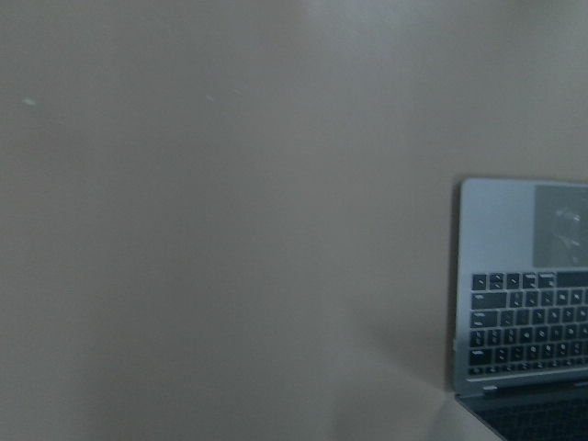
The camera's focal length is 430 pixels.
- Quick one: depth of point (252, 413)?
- 367 millimetres
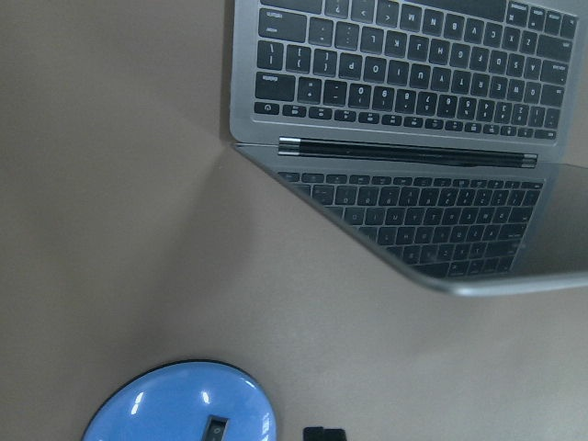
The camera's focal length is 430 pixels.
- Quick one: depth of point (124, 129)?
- 255 millimetres
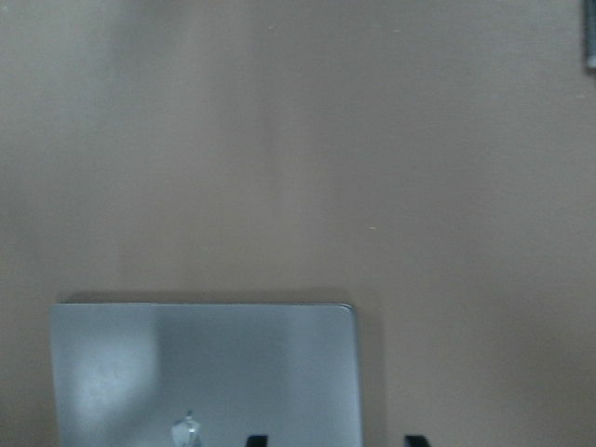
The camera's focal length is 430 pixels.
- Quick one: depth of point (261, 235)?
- 348 millimetres
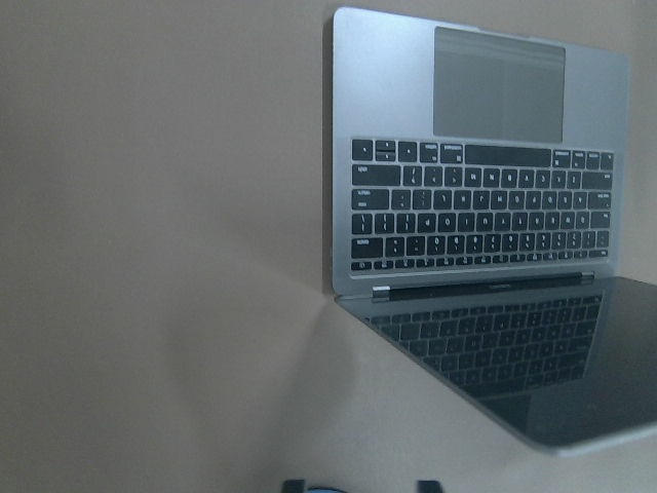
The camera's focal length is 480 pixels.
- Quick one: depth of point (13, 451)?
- 294 millimetres
